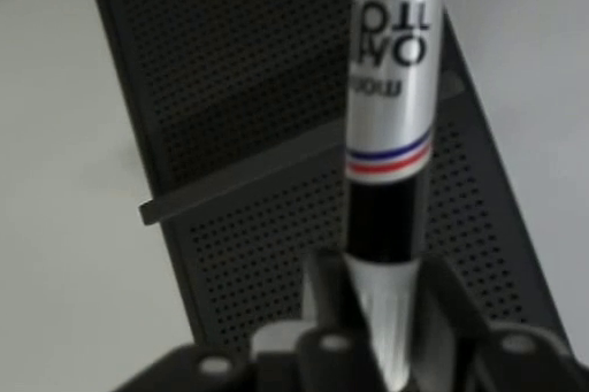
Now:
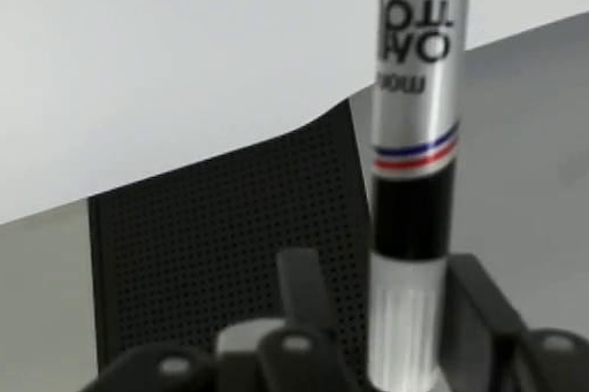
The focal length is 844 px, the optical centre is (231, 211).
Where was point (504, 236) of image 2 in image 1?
out of view
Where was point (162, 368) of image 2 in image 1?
on the gripper
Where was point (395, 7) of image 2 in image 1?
moved
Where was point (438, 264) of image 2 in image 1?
on the gripper
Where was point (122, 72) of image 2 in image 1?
out of view
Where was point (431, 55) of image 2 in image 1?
moved
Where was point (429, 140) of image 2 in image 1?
moved
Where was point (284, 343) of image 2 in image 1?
on the gripper
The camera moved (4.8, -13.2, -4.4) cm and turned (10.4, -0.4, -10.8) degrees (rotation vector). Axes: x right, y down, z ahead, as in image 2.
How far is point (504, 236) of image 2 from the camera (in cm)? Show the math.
In image 1: out of view, so can't triangulate
Depth by eye ≈ 77.0 cm
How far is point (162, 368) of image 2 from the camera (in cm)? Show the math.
In image 1: it moves with the camera, so can't triangulate
Depth by eye ≈ 11.9 cm
